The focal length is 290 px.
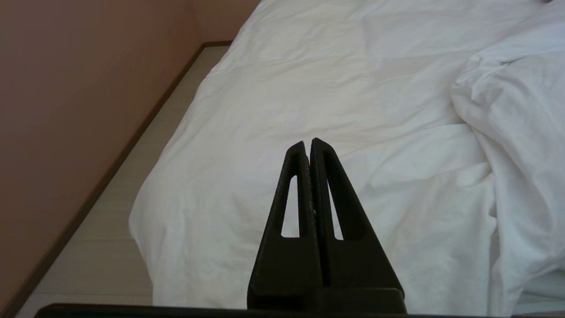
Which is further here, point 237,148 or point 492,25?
point 492,25

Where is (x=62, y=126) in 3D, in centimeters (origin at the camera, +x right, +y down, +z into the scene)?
(-82.9, -13.6, 108.3)

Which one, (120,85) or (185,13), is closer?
(120,85)

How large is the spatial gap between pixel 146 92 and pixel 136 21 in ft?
1.19

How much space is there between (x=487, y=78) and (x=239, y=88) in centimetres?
40.6

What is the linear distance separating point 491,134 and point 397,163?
0.11 m

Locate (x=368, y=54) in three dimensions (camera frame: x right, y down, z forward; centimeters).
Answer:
(19.0, -24.1, 64.4)

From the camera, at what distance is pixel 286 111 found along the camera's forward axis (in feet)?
1.60

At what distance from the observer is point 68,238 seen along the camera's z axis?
1.10 m

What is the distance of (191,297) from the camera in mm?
391

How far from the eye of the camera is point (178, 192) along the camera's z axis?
0.45 metres

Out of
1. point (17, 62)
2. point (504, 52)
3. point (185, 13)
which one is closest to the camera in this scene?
point (504, 52)

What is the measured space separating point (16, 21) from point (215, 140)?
0.97 meters

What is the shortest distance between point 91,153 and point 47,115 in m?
0.24

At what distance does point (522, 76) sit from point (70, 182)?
1374 millimetres

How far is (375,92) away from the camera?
52.5cm

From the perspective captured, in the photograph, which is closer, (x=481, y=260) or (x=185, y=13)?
(x=481, y=260)

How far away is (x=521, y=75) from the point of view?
0.39m

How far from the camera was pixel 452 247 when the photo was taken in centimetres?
29.7

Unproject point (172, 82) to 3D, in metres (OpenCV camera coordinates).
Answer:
(-0.715, -0.515, 1.877)

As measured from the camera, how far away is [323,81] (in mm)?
557

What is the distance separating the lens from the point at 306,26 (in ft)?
2.58

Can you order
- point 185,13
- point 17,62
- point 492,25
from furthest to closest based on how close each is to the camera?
point 185,13
point 17,62
point 492,25
